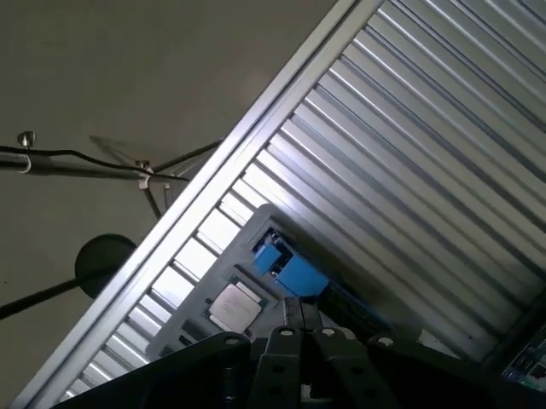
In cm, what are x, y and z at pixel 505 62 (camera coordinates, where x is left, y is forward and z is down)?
(-24.5, 35.2, -15.5)

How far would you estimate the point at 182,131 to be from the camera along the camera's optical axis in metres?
1.176

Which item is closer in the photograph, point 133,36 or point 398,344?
point 398,344

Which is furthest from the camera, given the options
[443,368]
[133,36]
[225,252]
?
[133,36]

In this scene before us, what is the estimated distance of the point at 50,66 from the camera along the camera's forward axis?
3.882ft

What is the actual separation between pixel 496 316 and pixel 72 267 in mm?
1281

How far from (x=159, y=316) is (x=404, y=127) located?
32.6cm

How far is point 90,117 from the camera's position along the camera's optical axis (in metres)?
1.182

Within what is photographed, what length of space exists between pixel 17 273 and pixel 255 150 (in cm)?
127.8

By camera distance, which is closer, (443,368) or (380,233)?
(443,368)

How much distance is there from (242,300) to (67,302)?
1.145 metres

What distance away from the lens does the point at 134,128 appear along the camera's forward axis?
46.42 inches

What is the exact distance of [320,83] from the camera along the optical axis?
1.165 ft

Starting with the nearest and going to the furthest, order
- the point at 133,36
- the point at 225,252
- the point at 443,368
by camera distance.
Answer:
the point at 443,368 → the point at 225,252 → the point at 133,36

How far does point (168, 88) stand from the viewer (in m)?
1.177

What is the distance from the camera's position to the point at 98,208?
1191 mm

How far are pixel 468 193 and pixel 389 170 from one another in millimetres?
87

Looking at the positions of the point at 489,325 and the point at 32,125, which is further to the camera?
the point at 32,125

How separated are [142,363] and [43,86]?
1.223 meters

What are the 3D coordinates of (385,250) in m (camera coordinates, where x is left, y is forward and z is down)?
(-0.118, 0.354, 0.044)

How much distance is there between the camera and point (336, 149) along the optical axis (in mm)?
355

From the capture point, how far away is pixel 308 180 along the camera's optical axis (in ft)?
1.164

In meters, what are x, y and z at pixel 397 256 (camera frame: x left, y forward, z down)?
(-0.132, 0.354, 0.050)
